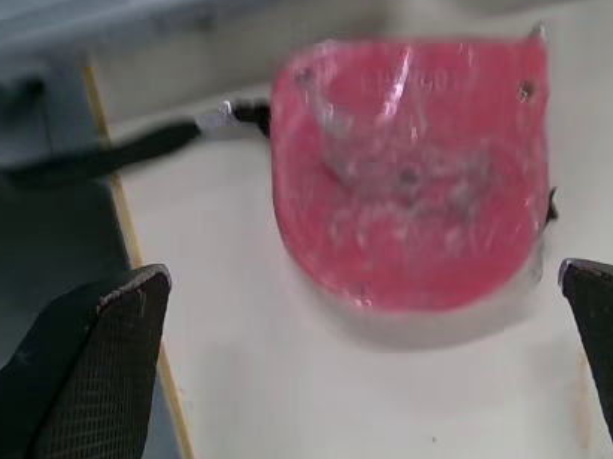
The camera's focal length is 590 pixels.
The distance between the lens and pixel <566, 157> is 5.1 inches.
From the viewpoint of this photo, pixel <434, 79> is 4.6 inches away.
By my estimate, pixel <231, 254> is 5.2 inches from the camera.
The distance between the lens and pixel <300, 236> is 4.7 inches.
A string stretched from pixel <231, 254> to pixel <412, 271> would measure 1.6 inches.
The distance between the camera and pixel <243, 222> comes out to 5.2 inches.
